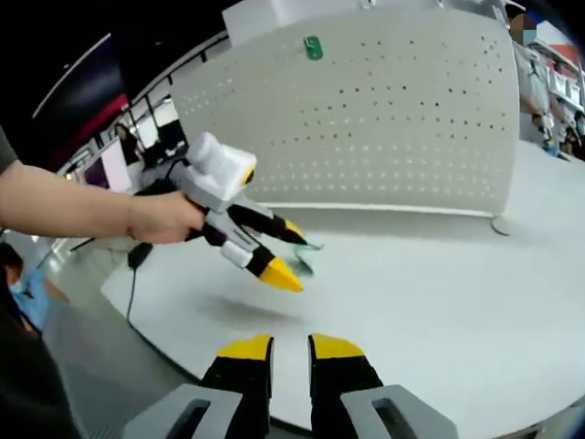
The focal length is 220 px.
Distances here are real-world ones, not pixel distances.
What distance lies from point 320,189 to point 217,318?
309 millimetres

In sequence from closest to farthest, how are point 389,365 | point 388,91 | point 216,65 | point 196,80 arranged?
point 389,365
point 388,91
point 216,65
point 196,80

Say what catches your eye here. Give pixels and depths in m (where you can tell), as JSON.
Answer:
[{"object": "hooks", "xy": [307, 248]}, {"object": "white pegboard", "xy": [420, 112], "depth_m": 0.273}]

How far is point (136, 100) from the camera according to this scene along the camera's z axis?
152.88 inches

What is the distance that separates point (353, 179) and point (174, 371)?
0.44m

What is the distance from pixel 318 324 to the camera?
0.24 meters

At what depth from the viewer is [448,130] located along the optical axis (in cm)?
26.6

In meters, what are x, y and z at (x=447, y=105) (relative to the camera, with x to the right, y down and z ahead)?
(0.241, -0.183, 0.243)

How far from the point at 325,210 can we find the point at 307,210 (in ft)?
0.14

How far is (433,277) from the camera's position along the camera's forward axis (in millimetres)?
248

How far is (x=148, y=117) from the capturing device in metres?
4.17

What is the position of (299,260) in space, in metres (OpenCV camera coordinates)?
(0.011, 0.066, 0.349)

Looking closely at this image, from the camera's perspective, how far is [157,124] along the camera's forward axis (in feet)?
13.85

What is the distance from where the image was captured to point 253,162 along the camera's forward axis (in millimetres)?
244

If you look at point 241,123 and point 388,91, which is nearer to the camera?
point 388,91

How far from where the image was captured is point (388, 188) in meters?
0.38

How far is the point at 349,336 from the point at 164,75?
17.495 feet

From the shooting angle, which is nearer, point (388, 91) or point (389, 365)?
point (389, 365)
